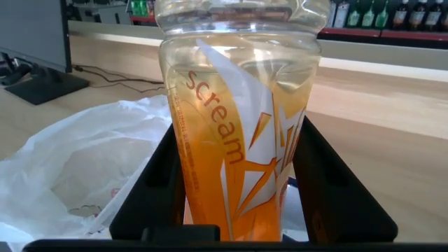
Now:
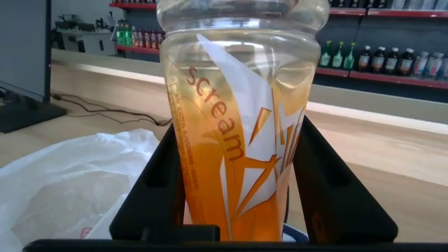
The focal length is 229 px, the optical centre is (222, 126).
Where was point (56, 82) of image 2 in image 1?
[76, 54]
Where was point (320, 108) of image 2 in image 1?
[350, 66]
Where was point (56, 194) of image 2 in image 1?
[86, 158]
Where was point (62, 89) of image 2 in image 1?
[83, 62]
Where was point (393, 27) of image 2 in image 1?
out of view
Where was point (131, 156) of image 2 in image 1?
[153, 122]
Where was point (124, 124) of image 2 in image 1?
[144, 93]
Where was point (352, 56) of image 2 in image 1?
[386, 12]
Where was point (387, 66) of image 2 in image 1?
[427, 22]
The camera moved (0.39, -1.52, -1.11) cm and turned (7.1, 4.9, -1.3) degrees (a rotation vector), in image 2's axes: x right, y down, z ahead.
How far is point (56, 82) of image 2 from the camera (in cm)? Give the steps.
Same point in image 1: (76, 54)
Lens distortion: small
With the camera's turn undone = (76, 54) rotated by (-7.1, -4.9, 1.3) degrees = (54, 77)
Parallax in y = 77 - 82 = -5 px, too small to triangulate
Depth ≈ 91.2 cm
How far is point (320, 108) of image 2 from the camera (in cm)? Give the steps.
Same point in image 1: (350, 66)
Lens distortion: small
With the camera's turn undone = (350, 66) rotated by (-7.1, -4.9, 1.3) degrees = (324, 100)
Parallax in y = 100 - 108 = -8 px, too small to triangulate
Depth ≈ 47.5 cm
